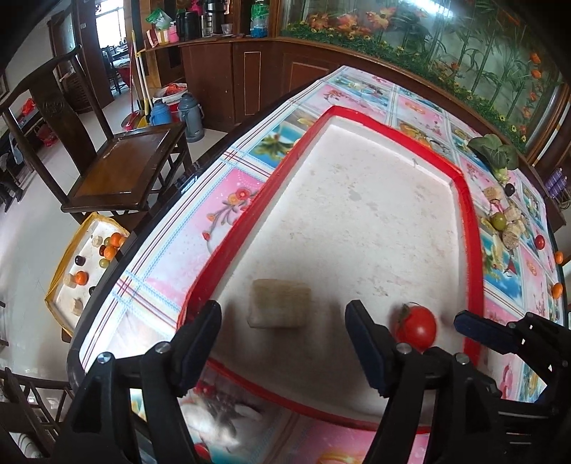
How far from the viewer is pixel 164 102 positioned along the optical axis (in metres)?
1.132

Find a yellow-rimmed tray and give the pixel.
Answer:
(64, 264)

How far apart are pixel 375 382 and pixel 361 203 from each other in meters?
0.157

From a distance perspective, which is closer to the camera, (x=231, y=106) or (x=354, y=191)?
(x=354, y=191)

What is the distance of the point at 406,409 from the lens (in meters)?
0.043

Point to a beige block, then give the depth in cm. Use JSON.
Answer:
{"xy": [280, 304], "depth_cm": 11.6}

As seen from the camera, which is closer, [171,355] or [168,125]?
[171,355]

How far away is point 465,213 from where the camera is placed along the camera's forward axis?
18.5 cm

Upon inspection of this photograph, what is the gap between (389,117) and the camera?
307 millimetres

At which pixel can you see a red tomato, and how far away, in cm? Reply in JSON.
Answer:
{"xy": [415, 327], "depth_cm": 11.2}

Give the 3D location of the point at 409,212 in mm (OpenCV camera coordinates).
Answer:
(126, -33, 191)

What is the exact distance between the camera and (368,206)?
188 mm

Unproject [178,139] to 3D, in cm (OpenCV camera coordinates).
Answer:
(-36.5, -37.5, 64.4)

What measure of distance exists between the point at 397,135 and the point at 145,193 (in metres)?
0.592

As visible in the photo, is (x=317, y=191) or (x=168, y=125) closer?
(x=317, y=191)

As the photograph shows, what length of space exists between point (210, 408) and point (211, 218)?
0.136m

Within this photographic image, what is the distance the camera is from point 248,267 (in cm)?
15.1

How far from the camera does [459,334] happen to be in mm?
133

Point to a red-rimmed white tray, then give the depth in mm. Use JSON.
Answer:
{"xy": [467, 228], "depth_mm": 174}

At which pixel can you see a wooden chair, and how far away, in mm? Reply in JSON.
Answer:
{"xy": [121, 167], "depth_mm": 549}

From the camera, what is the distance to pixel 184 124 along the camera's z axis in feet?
2.217

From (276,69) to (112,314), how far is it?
145.0 centimetres
